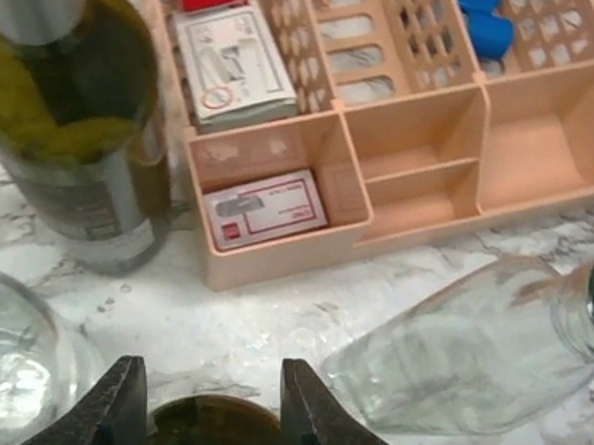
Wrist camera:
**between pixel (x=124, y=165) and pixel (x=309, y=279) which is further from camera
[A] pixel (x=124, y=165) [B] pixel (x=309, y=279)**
B

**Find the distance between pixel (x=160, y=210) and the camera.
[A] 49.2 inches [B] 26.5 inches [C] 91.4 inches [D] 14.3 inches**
D

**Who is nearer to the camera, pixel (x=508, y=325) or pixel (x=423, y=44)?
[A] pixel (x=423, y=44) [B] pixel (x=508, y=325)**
B

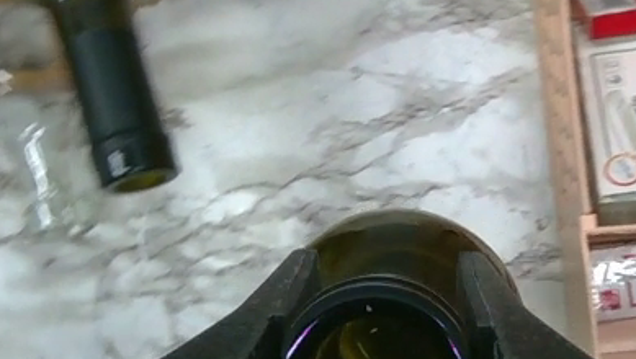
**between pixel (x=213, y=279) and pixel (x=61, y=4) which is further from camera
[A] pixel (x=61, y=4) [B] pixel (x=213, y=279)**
B

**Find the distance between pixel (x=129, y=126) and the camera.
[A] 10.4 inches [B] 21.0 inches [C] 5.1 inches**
A

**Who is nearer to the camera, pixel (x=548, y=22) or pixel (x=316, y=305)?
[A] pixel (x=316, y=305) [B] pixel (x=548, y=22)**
A

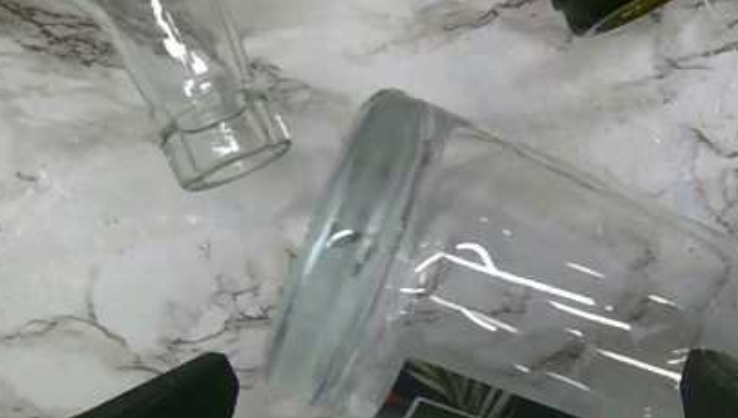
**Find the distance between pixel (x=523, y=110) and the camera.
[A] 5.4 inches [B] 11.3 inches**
B

